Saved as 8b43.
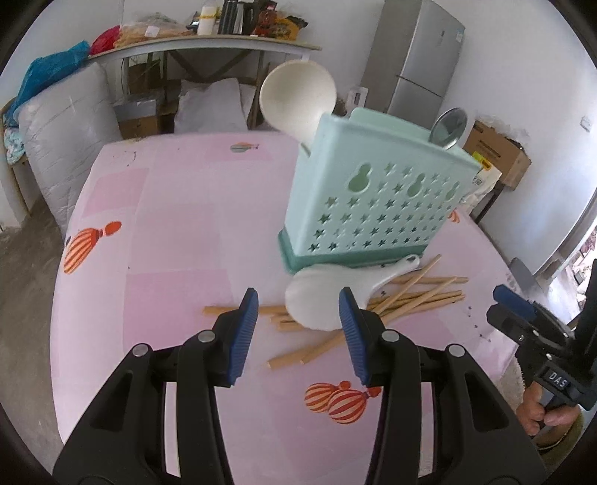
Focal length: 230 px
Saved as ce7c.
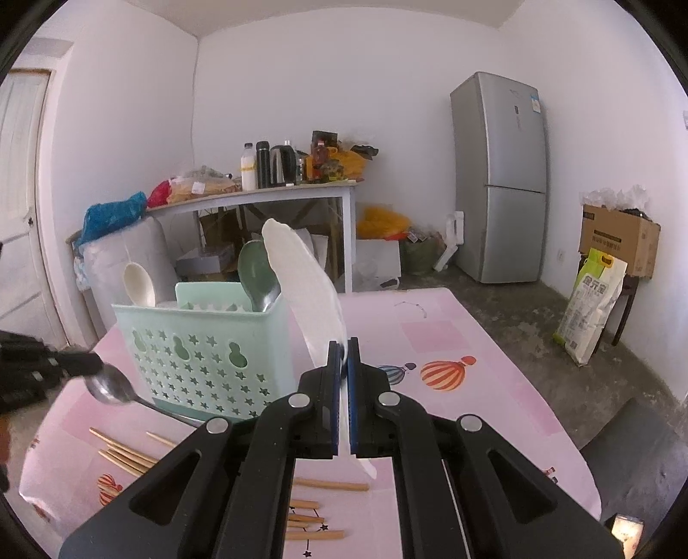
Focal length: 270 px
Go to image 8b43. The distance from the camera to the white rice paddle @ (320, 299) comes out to 7 inches.
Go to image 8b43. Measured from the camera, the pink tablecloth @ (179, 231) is 9 inches away.
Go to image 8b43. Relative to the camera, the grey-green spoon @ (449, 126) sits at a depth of 7 inches.
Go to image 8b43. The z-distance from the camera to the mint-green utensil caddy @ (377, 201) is 7 inches.
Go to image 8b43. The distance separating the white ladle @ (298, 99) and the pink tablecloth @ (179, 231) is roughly 7 inches.
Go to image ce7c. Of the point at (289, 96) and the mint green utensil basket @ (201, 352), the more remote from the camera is the point at (289, 96).
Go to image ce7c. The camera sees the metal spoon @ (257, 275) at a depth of 8 inches.
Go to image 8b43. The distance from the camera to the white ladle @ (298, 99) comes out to 6 inches.
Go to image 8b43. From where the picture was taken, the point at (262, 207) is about 11 inches away.
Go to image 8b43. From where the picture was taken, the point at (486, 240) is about 15 inches away.
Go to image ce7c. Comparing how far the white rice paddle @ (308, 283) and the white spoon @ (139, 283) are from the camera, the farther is the white spoon.
